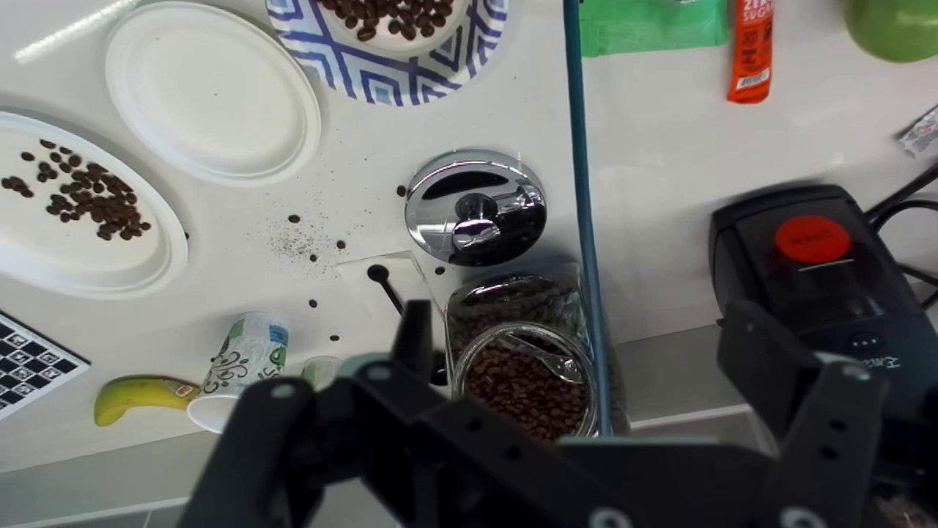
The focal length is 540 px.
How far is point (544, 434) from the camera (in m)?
0.548
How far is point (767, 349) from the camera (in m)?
0.135
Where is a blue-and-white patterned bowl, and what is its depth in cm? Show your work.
Location: (401, 74)
Edges: (289, 53), (491, 53)
Span in the image = 491 − 289 = 202 px
Actual span ≈ 13.0 cm
Depth = focal length × actual span ÷ span in the image = 540 × 13.0 ÷ 202 = 34.8 cm
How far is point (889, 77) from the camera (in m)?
0.397
